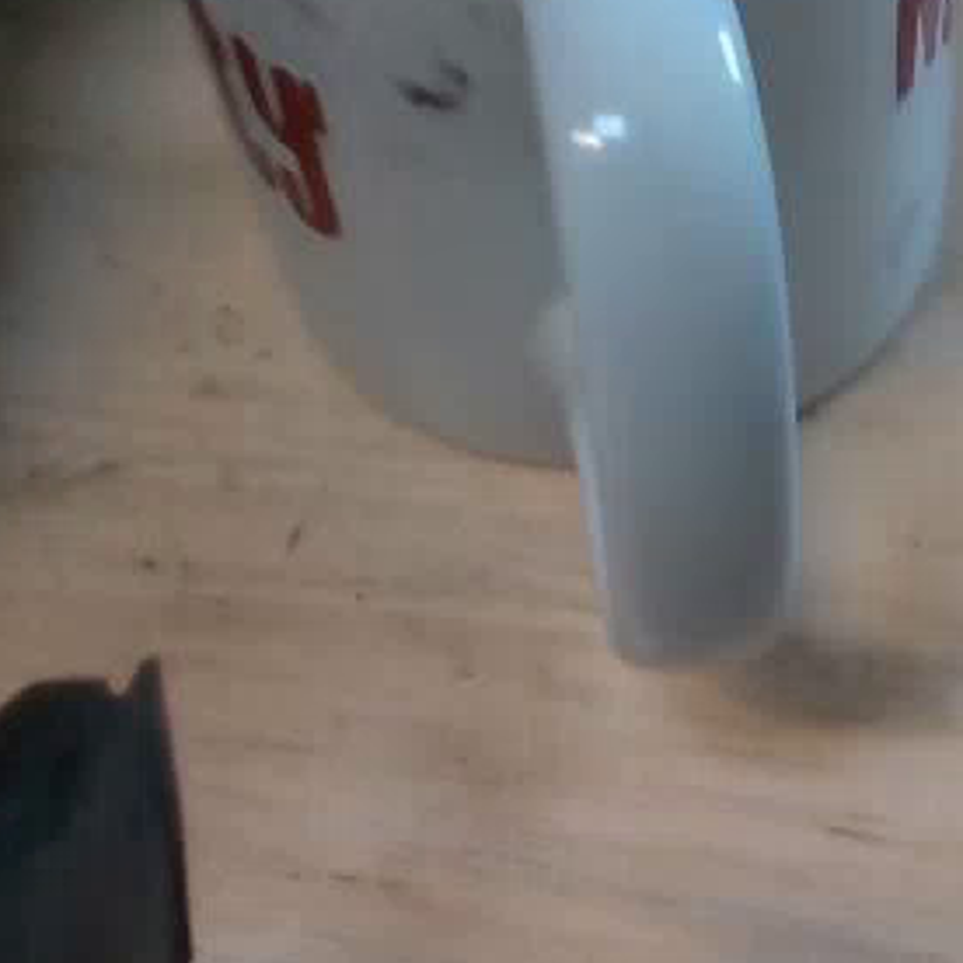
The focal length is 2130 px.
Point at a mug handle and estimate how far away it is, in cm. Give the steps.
Pixel: (678, 378)
Endpoints: (567, 280), (781, 248)
Size in the image = √((781 - 567)² + (280 - 248)²) = 216 px
Physical size ≈ 1.6 cm
Depth = focal length · physical size / size in the image = 2130 · 1.6 / 216 = 15.8 cm
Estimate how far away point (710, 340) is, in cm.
16.2
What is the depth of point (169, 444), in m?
0.244
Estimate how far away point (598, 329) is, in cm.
16.2
